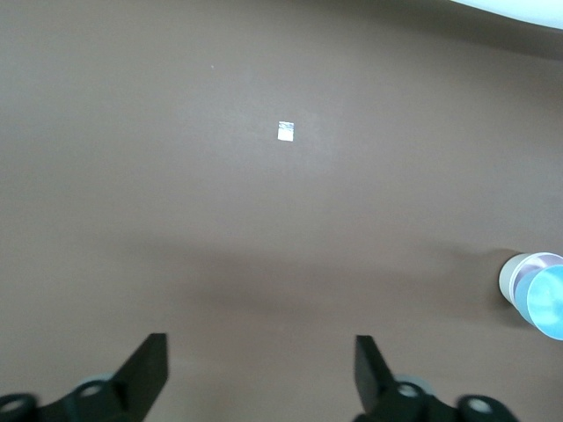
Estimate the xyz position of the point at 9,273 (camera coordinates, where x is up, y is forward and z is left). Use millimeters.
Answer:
(-101, 577, 469)

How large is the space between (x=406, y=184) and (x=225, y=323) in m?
0.407

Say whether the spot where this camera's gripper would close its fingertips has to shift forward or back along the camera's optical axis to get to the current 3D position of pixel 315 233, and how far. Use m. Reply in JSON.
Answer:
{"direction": "forward", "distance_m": 0.438}

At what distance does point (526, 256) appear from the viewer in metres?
0.594

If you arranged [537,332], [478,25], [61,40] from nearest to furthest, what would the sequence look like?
1. [61,40]
2. [478,25]
3. [537,332]

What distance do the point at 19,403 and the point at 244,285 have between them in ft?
1.676

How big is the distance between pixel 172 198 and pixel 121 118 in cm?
15.6

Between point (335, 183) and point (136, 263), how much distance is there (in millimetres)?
372

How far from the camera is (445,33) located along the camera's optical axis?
1.906 feet

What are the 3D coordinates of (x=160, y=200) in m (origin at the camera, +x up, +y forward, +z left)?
(0.024, 0.581, 0.211)

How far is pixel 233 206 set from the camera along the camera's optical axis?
58.9 centimetres

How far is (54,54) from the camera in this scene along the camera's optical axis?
547mm

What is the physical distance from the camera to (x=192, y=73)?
0.563 metres

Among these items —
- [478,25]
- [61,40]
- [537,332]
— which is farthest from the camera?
[537,332]

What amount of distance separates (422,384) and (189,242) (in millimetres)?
510

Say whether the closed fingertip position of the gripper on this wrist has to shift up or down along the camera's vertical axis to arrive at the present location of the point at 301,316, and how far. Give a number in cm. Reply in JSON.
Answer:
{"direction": "down", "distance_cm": 12.2}

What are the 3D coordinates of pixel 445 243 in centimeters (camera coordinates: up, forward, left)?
(-5.1, 61.8, -29.4)

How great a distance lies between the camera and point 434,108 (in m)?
0.593

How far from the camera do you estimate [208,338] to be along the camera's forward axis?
0.608 m

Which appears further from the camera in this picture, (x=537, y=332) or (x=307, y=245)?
(x=537, y=332)

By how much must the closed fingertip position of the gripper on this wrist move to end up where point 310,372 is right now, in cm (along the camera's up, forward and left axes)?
(-22.8, 46.2, -5.8)

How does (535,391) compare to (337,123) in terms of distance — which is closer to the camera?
(337,123)

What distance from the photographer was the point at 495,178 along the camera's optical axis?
2.006ft

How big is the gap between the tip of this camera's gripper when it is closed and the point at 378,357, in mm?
59

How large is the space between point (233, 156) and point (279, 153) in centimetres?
7.8

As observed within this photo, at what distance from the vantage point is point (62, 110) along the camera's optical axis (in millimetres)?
556
